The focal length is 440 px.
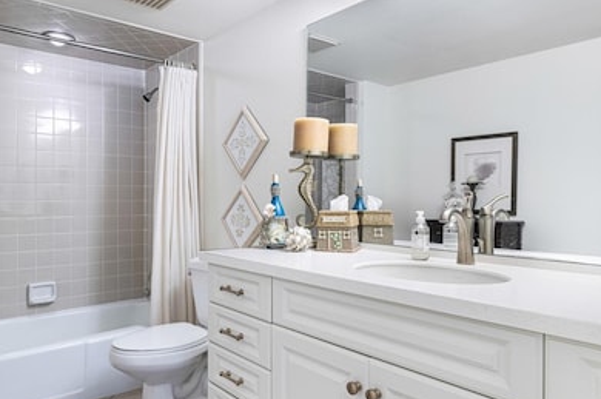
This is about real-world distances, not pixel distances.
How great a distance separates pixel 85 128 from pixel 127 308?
1384 mm

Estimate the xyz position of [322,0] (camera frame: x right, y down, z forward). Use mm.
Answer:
(89, -920, 2067)

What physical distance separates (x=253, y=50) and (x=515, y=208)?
159 centimetres

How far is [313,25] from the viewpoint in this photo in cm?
209

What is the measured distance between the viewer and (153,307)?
2.55 m

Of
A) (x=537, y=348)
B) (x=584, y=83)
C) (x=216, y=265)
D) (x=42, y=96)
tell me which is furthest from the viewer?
(x=42, y=96)

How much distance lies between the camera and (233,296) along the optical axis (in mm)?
1553

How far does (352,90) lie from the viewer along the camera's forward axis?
6.44 feet

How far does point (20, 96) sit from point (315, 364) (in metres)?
2.70

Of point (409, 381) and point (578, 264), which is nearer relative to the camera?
point (409, 381)

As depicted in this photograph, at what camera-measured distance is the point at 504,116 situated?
5.00 feet

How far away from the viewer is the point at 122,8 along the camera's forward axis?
7.55ft

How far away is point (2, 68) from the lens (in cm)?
267

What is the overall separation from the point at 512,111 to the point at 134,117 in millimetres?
2708

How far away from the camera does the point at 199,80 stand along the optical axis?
111 inches

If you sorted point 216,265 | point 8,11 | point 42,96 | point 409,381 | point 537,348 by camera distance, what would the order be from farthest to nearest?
point 42,96, point 8,11, point 216,265, point 409,381, point 537,348

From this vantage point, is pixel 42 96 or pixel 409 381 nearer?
pixel 409 381

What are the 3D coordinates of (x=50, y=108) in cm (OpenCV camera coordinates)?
(-176, -64, 287)

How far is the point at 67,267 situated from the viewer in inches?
116

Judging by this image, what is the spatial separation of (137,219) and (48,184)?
28.3 inches

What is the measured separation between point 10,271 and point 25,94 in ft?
3.94

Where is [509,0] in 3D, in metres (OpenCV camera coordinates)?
(0.68, -0.66, 1.55)

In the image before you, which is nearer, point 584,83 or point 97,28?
point 584,83
